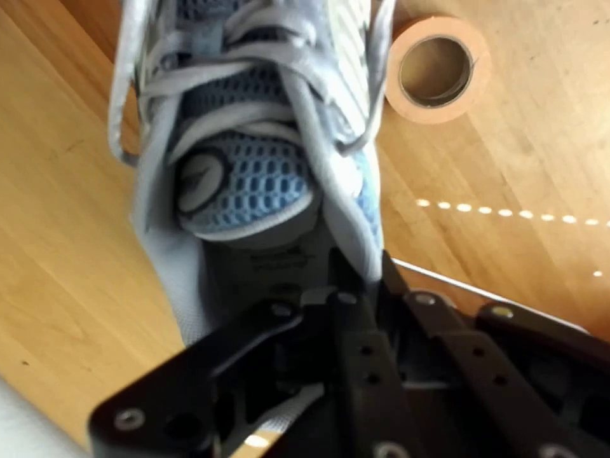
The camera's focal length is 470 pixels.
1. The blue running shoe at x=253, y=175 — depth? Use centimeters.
12.5 cm.
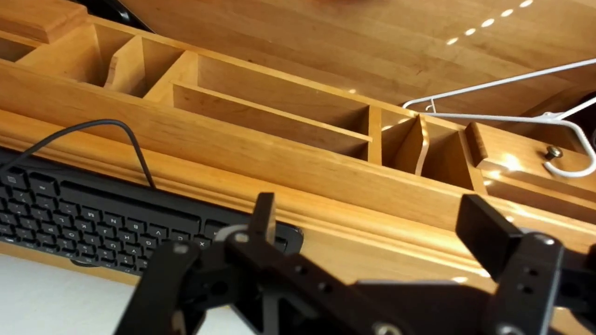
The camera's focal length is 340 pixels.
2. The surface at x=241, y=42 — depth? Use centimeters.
63.3 cm.
